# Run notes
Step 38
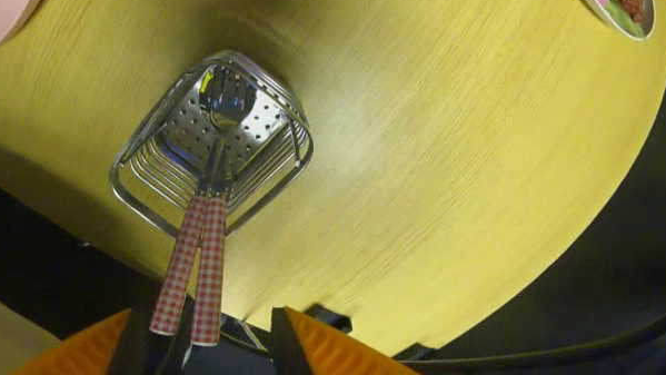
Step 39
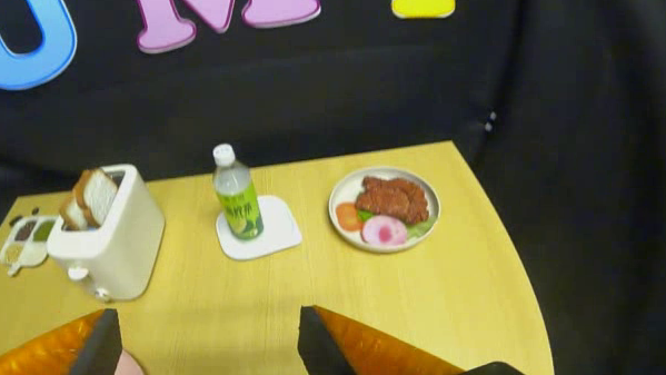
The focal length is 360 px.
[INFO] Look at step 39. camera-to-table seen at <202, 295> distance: 545 mm
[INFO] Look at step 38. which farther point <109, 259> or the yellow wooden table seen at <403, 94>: point <109, 259>
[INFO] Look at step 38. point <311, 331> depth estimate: 126 mm
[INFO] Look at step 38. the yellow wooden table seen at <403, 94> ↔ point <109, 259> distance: 338 mm
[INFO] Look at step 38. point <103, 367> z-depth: 81 mm
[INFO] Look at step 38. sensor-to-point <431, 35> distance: 248 mm
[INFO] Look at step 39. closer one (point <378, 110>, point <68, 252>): point <68, 252>
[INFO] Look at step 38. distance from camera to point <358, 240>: 330 mm
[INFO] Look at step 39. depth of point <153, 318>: 504 mm
